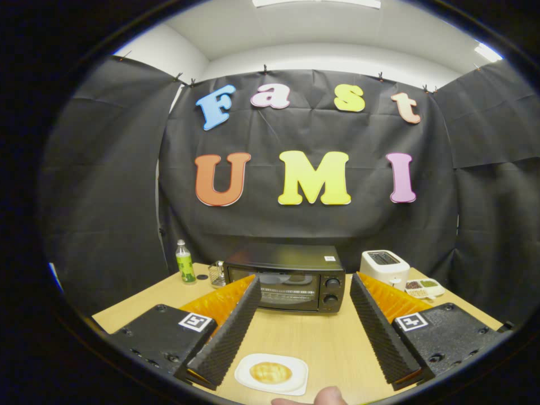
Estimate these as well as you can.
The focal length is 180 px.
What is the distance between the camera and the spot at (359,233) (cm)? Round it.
77cm
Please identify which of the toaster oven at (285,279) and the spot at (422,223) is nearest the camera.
the toaster oven at (285,279)
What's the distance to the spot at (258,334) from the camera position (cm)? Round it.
35cm
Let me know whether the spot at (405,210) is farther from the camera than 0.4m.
yes
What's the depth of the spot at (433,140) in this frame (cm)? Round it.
70cm
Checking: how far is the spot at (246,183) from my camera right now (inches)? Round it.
36in
